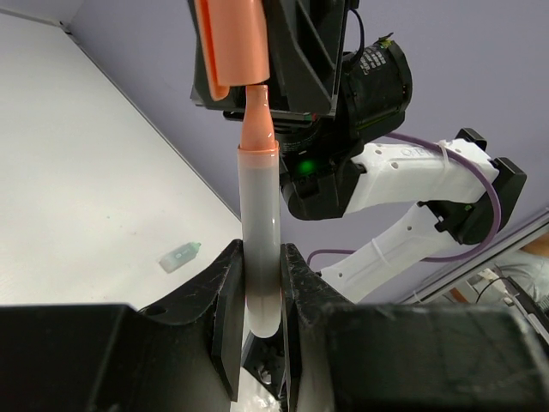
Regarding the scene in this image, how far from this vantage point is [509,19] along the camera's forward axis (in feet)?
2.008

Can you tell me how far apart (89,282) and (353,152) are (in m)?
0.331

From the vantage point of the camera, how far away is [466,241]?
41.8cm

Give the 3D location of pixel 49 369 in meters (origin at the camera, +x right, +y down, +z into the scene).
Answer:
(-0.021, 0.015, 0.031)

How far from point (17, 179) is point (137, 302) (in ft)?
0.681

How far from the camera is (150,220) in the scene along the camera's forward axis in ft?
1.777

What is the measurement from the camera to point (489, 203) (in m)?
0.377

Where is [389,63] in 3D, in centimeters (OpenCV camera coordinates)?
(8.3, -10.9, 24.6)

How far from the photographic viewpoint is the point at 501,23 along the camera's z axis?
616mm

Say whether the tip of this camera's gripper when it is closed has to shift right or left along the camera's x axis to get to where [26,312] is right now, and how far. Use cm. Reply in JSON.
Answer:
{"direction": "left", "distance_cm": 2.0}

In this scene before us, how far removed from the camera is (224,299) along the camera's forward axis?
84mm

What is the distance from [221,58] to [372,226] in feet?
2.408

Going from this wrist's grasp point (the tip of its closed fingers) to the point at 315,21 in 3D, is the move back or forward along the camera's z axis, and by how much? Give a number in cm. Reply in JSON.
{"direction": "forward", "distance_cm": 2.1}

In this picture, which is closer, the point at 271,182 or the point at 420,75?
the point at 271,182

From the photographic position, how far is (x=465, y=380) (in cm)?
3.0

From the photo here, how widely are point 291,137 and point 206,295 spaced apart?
18.8 cm

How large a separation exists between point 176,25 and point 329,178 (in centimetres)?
64.5

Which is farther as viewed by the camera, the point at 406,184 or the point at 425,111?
the point at 425,111

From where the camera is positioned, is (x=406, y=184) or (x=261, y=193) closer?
(x=261, y=193)

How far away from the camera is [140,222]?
519mm

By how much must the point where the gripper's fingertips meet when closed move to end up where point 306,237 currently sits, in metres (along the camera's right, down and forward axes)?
(0.079, 0.049, 0.679)

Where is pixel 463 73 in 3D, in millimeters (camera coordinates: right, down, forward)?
(367, -270, 653)

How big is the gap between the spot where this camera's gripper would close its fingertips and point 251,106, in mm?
66

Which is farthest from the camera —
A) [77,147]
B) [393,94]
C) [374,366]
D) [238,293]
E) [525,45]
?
[525,45]

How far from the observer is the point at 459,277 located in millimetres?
754

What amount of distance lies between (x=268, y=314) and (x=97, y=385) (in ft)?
0.143

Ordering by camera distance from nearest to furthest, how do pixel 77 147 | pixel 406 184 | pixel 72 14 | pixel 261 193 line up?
pixel 261 193, pixel 406 184, pixel 77 147, pixel 72 14
